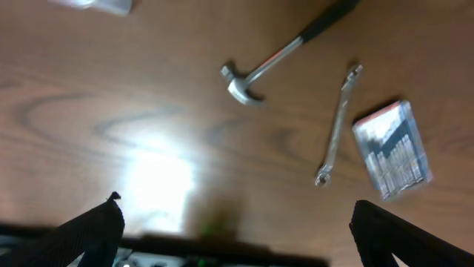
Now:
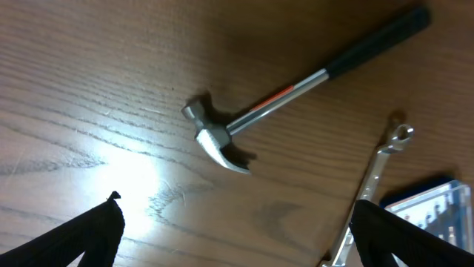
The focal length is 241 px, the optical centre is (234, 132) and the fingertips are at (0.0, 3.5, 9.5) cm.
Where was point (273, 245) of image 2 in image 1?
[284, 159]
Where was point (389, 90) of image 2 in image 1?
[344, 47]
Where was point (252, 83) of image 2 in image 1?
[258, 51]
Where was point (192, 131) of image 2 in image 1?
[224, 85]
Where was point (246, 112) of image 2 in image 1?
[256, 68]
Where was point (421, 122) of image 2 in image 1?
[369, 66]
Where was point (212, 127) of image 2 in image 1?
[236, 80]
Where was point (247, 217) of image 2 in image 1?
[265, 139]
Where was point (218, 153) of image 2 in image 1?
[241, 95]
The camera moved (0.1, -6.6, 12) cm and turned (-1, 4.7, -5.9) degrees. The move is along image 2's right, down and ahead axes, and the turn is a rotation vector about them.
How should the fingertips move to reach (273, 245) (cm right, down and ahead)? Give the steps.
Match in image 1: (284, 159)
Lens distortion: small
Without the rotation = (284, 159) rotated by (1, -4.7, 5.9) degrees = (261, 158)
Parallax in y = 158 − 245 = -87 px
Pixels from centre = 158 − 132 = 26 px
Depth = (focal length × move down − pixels from centre × move ahead) / parallax = (241 × (-6.6) − 26 × 12) / (-87) = (-1590.6 − 312) / (-87) = -1902.6 / (-87) = 21.9 cm
Right of the camera = (x − centre x) × depth / focal length = (273 − 234) × 21.9 / 241 = 3.5 cm
Down from the camera = (y − centre y) × depth / focal length = (245 − 132) × 21.9 / 241 = 10.3 cm
From the fingertips = (right, down, depth) − fingertips = (3.5, 10.3, 21.9) − (0.0, 3.5, 9.5) = (3.5, 6.8, 12.4) cm
Between the fingers? no
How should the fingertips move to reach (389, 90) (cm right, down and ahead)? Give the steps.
Match in image 1: (344, 47)
Lens distortion: small
Without the rotation = (344, 47) rotated by (1, -4.7, 5.9) degrees = (330, 56)
Parallax in x = 330 − 389 = -59 px
Pixels from centre = 330 − 234 = 96 px
Depth = (focal length × move right − pixels from centre × move ahead) / parallax = (241 × 0.1 − 96 × 12) / (-59) = (24.1 − 1152) / (-59) = -1127.9 / (-59) = 19.1 cm
Right of the camera ≈ 12.4 cm
Down from the camera ≈ -3.4 cm
From the fingertips = (right, down, depth) − fingertips = (12.4, -3.4, 19.1) − (0.0, 3.5, 9.5) = (12.4, -6.9, 9.6) cm
Between the fingers? no
